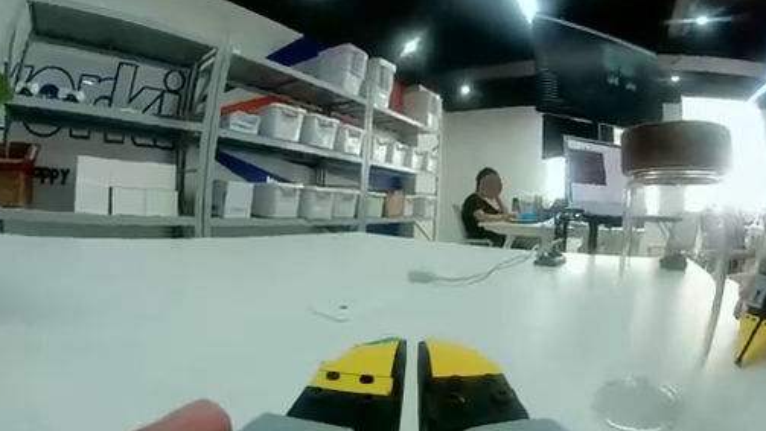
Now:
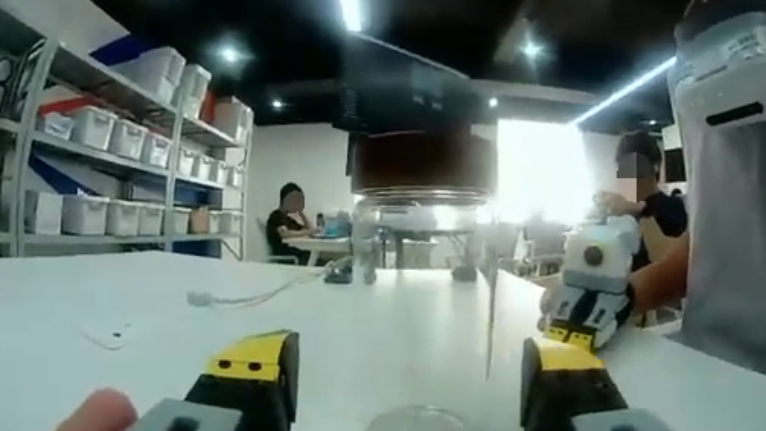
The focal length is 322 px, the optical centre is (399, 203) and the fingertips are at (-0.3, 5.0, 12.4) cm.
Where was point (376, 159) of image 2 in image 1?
[642, 140]
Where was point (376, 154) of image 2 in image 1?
[642, 135]
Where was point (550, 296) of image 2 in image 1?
[747, 284]
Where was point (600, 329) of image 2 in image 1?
out of view
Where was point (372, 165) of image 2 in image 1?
[637, 146]
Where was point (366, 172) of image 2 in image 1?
[631, 153]
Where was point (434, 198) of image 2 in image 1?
[687, 179]
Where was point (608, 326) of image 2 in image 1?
out of view
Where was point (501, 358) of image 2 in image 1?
[720, 337]
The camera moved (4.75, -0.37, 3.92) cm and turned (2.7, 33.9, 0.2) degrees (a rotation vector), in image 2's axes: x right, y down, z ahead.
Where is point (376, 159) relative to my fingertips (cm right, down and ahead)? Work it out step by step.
Match in image 1: (642, 140)
Lens distortion: too large to triangulate
Depth ≈ 14.9 cm
Right of the camera = (x − centre x) × depth ÷ focal length = (376 − 399) × 14.9 ÷ 322 = -1.1 cm
Down from the camera = (y − centre y) × depth ÷ focal length = (159 − 203) × 14.9 ÷ 322 = -2.0 cm
From the fingertips = (right, down, depth) − fingertips = (-1.1, -2.0, 14.9) − (-0.3, 5.0, 12.4) = (-0.8, -7.0, 2.5) cm
Between the fingers? no
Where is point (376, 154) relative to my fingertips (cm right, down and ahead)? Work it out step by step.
Match in image 1: (642, 135)
Lens distortion: too large to triangulate
Depth ≈ 14.9 cm
Right of the camera = (x − centre x) × depth ÷ focal length = (376 − 399) × 14.9 ÷ 322 = -1.1 cm
Down from the camera = (y − centre y) × depth ÷ focal length = (154 − 203) × 14.9 ÷ 322 = -2.3 cm
From the fingertips = (right, down, depth) − fingertips = (-1.1, -2.3, 14.9) − (-0.3, 5.0, 12.4) = (-0.8, -7.3, 2.5) cm
Between the fingers? no
